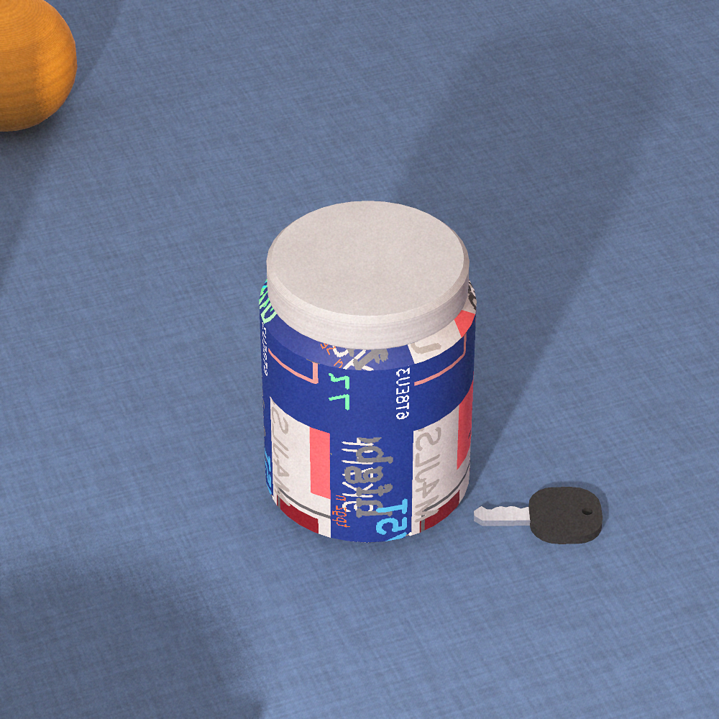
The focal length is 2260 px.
More than 6 cm wide: is that true of the jar at pixel <367, 370>? Answer in JSON. Answer: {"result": true}
How long is it, the jar at pixel <367, 370> (cm)? Answer in JSON. Answer: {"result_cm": 12.5}
Tell me how far into the scene the jar at pixel <367, 370> sits, measured from the camera. (in cm) Answer in JSON. Answer: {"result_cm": 77.9}
Distance of the key at pixel <551, 515> from the lens (cm)? Answer in JSON. Answer: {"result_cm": 84.5}
